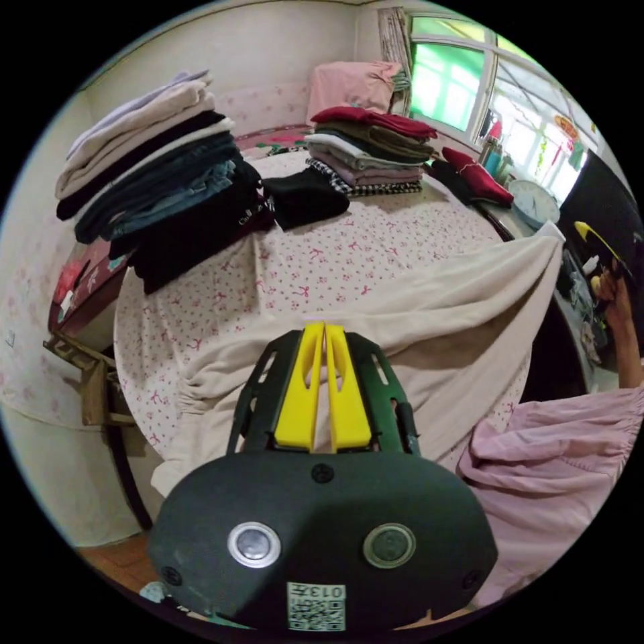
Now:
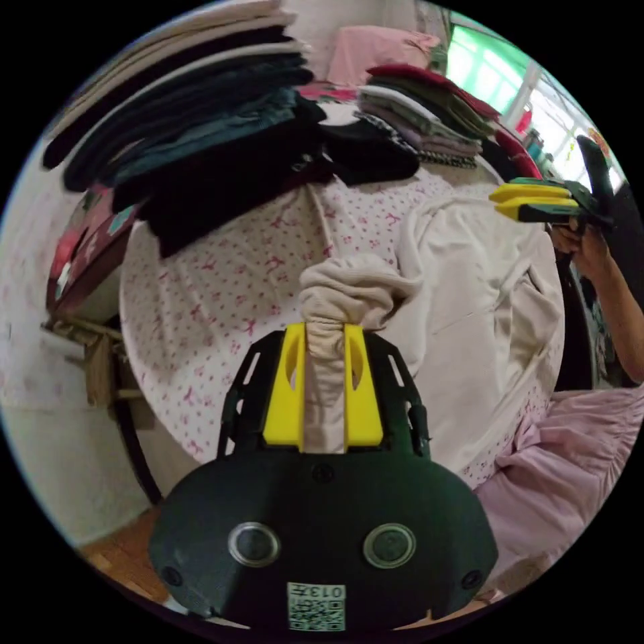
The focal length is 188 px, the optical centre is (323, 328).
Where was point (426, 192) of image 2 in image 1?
[355, 224]
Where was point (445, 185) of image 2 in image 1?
[379, 213]
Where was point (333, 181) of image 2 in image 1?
[274, 227]
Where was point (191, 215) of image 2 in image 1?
[165, 263]
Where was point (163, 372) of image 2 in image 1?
[139, 379]
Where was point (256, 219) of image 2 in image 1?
[212, 264]
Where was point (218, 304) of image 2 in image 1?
[179, 328]
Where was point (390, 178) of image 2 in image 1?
[323, 217]
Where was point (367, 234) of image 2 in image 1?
[291, 269]
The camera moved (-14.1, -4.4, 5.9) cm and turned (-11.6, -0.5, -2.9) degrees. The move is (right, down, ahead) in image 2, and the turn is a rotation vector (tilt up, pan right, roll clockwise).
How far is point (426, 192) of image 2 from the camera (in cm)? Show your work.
In image 1: (355, 224)
Lens distortion: too large to triangulate
Estimated depth: about 35.0 cm
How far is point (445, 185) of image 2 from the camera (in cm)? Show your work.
In image 1: (379, 213)
Lens distortion: too large to triangulate
Estimated depth: about 36.5 cm
